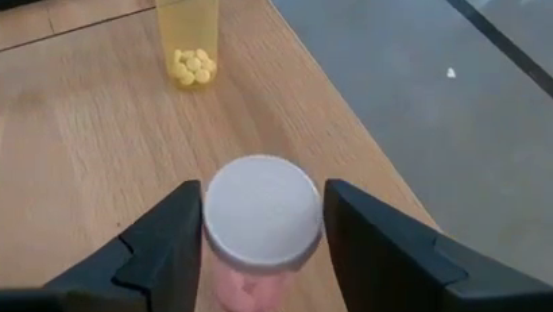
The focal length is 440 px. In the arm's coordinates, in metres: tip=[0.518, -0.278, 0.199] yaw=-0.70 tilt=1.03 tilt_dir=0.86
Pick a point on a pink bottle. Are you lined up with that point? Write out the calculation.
Pink bottle: at (258, 237)
Where the gripper would land if lowered straight down: (271, 196)
Error right in the picture ≈ -0.005 m
Error up in the picture ≈ -0.014 m
Picture right, in the arm's axes = (cos(yaw), sin(yaw)) = (cos(-0.70), sin(-0.70)) = (0.765, -0.644)
Picture up, in the arm's axes = (-sin(yaw), cos(yaw)) = (0.644, 0.765)
Move = error right × picture right + error up × picture up = -0.005 × (0.765, -0.644) + (-0.014) × (0.644, 0.765) = (-0.013, -0.007) m
New position = tip + move = (0.518, -0.278) + (-0.013, -0.007) = (0.505, -0.285) m
Length of the move = √((-0.013)² + (-0.007)²) = 0.015 m
Lined up (within 0.02 m)? 0.015 < 0.02, so yes
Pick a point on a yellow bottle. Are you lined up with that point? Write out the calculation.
Yellow bottle: at (184, 7)
Where the gripper would land if lowered straight down: (271, 196)
Error right in the picture ≈ -0.027 m
Error up in the picture ≈ 0.079 m
Picture right, in the arm's axes = (cos(yaw), sin(yaw)) = (cos(-0.70), sin(-0.70)) = (0.765, -0.644)
Picture up, in the arm's axes = (-sin(yaw), cos(yaw)) = (0.644, 0.765)
Move = error right × picture right + error up × picture up = -0.027 × (0.765, -0.644) + 0.079 × (0.644, 0.765) = (0.030, 0.078) m
New position = tip + move = (0.518, -0.278) + (0.030, 0.078) = (0.548, -0.200) m
Length of the move = √(0.030² + 0.078²) = 0.084 m
Lined up (within 0.02 m)? 0.084 ≥ 0.02, so no
